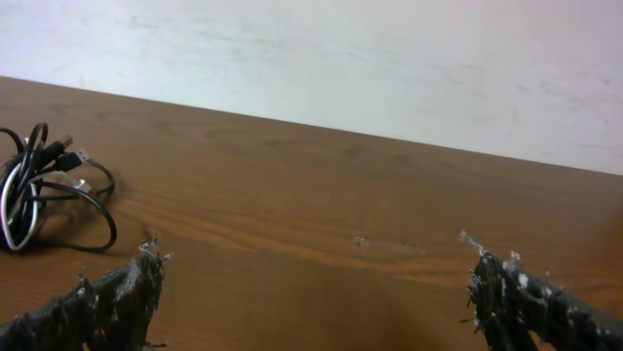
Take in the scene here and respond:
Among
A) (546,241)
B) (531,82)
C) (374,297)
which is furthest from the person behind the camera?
(531,82)

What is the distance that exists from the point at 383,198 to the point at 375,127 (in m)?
0.210

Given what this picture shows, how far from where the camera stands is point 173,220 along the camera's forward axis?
1.149ft

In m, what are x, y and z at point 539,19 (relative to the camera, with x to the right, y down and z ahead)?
(0.359, -0.240, 0.485)

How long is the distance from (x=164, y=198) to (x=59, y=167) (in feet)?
0.375

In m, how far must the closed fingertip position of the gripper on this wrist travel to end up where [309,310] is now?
0.199

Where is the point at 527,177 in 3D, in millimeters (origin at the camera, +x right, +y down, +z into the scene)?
(376, 6, 538)

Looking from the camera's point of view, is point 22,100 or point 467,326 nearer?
point 467,326

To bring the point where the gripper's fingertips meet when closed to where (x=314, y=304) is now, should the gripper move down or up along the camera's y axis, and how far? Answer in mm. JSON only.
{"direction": "down", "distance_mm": 81}

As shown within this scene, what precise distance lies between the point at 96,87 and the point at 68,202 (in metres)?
0.381

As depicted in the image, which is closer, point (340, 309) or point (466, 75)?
point (340, 309)

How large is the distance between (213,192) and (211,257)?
0.111 metres

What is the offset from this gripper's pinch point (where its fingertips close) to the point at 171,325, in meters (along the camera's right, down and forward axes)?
(-0.109, 0.085, 0.155)

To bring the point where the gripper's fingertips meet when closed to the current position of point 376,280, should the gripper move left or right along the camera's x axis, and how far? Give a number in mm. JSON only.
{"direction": "right", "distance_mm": 67}

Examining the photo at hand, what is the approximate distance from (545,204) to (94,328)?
0.573 metres

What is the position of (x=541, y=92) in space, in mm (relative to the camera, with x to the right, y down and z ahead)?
(399, -140, 535)

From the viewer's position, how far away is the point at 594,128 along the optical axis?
553 millimetres

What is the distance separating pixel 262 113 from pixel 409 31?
0.979ft

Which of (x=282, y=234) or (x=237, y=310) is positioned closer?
(x=237, y=310)

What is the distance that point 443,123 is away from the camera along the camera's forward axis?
1.911 ft

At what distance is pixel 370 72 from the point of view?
1.818 feet

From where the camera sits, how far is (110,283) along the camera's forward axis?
73mm

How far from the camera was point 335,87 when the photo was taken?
0.575m

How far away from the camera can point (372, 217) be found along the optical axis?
0.396 m

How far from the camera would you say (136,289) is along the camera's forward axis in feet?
0.259

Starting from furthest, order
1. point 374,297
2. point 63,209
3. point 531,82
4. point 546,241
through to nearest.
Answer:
point 531,82 > point 546,241 > point 63,209 > point 374,297

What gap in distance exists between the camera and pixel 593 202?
49.2cm
